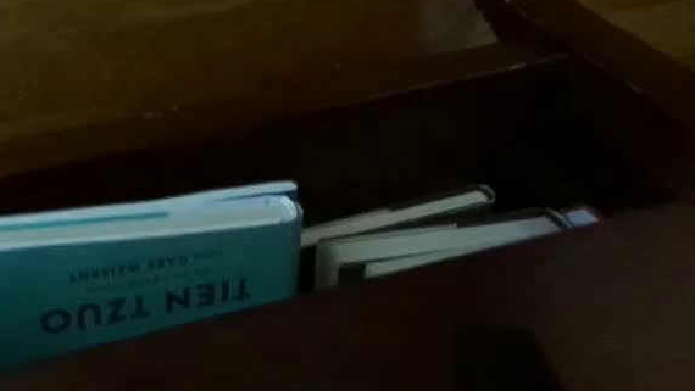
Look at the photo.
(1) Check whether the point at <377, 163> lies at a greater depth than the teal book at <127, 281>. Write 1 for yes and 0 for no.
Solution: 1
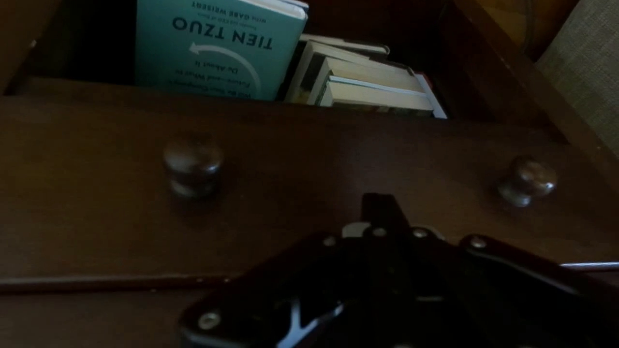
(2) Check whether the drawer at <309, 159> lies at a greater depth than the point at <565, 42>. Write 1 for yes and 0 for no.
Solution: 0
